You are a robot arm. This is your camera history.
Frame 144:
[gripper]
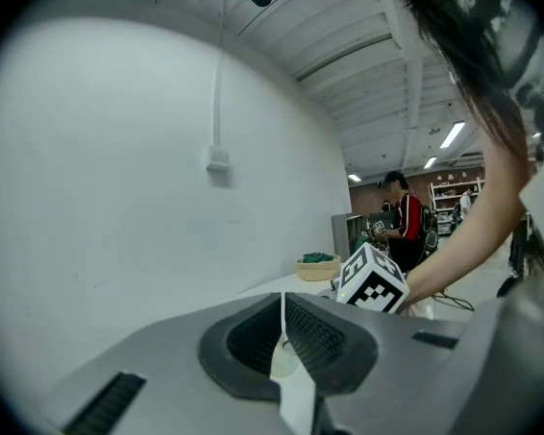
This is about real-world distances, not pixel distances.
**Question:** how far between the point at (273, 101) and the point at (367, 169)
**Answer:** Approximately 3.98 metres.

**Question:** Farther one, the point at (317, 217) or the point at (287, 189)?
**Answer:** The point at (317, 217).

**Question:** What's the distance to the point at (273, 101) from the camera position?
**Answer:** Approximately 0.90 metres.

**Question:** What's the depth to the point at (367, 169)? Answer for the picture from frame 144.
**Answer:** Approximately 3.66 metres.

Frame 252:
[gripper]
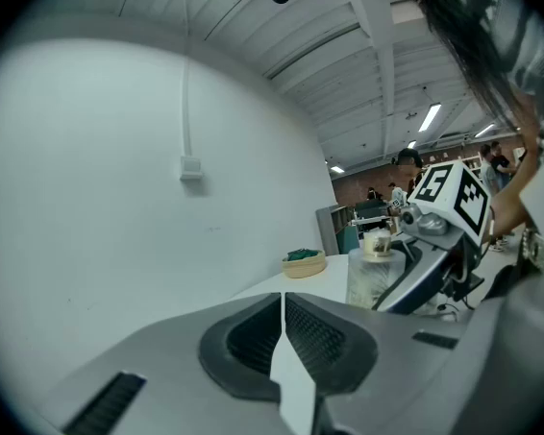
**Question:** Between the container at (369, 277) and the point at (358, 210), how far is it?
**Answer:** Approximately 2.94 metres.

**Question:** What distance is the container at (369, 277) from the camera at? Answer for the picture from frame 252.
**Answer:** Approximately 0.13 metres.

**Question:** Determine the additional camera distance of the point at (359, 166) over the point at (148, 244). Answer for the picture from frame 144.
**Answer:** Approximately 3.22 metres.

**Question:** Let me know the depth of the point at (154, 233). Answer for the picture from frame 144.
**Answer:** Approximately 0.40 metres.

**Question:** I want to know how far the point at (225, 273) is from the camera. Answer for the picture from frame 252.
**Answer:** Approximately 0.60 metres.

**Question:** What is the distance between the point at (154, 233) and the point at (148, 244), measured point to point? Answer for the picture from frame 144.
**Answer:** Approximately 0.04 metres.

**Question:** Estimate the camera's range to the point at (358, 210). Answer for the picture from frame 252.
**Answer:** Approximately 2.58 metres.

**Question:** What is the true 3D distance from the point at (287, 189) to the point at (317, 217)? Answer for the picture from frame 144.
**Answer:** Approximately 0.40 metres.

